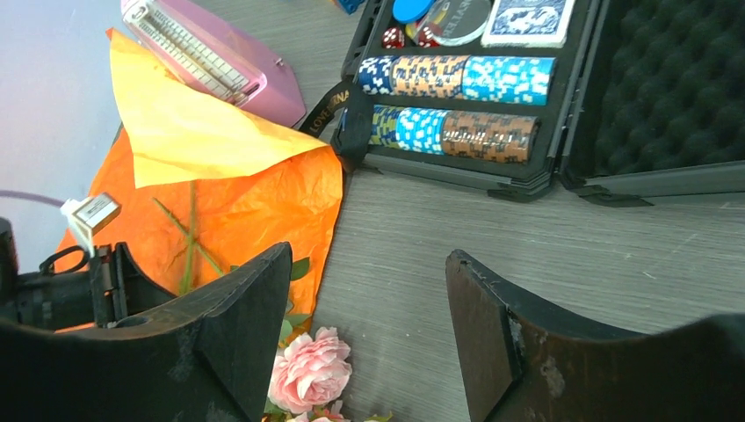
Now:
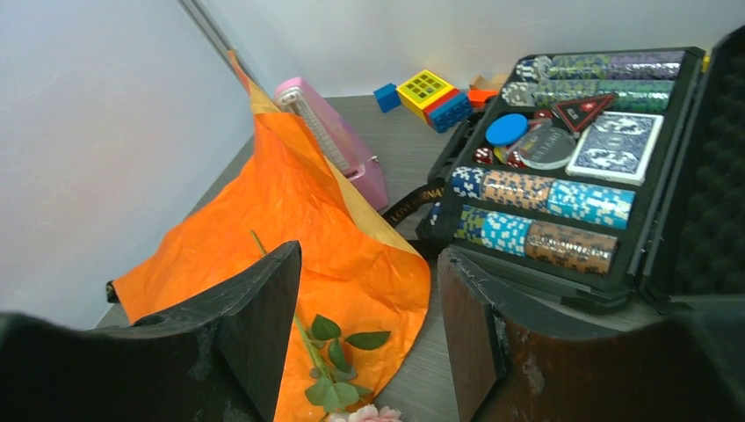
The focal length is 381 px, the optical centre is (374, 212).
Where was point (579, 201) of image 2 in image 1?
[495, 80]
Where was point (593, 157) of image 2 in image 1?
[510, 21]
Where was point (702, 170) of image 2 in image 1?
[629, 15]
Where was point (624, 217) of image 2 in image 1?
[543, 91]
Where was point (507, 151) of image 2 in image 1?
[418, 28]
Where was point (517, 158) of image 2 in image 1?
[427, 36]
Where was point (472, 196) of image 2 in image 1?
[384, 92]
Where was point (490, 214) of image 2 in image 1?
[403, 113]
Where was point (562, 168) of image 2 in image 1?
[478, 40]
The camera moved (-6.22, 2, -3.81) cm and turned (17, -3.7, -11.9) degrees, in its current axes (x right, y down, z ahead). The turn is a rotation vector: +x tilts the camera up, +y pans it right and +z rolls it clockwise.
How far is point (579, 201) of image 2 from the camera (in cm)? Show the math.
Match in image 1: (495, 80)
Lens distortion: small
Without the rotation = (495, 80) rotated by (-17, 3.7, 11.9) degrees = (529, 225)
Disparity in x = 529 - 579 = -50 px
Pixels from centre = 529 - 374 = 155 px
Depth = (focal length · move right - pixels from centre · move ahead) / disparity = (381 · (-6.22) - 155 · (-3.81)) / (-50) = (-2369.82 - (-590.55)) / (-50) = -1779.27 / (-50) = 35.6 cm
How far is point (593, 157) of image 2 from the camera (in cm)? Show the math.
Match in image 1: (510, 21)
Lens distortion: small
Without the rotation = (510, 21) rotated by (-17, 3.7, 11.9) degrees = (549, 175)
Disparity in x = 549 - 593 = -44 px
Pixels from centre = 549 - 374 = 175 px
Depth = (focal length · move right - pixels from centre · move ahead) / disparity = (381 · (-6.22) - 175 · (-3.81)) / (-44) = (-2369.82 - (-666.75)) / (-44) = -1703.07 / (-44) = 38.7 cm
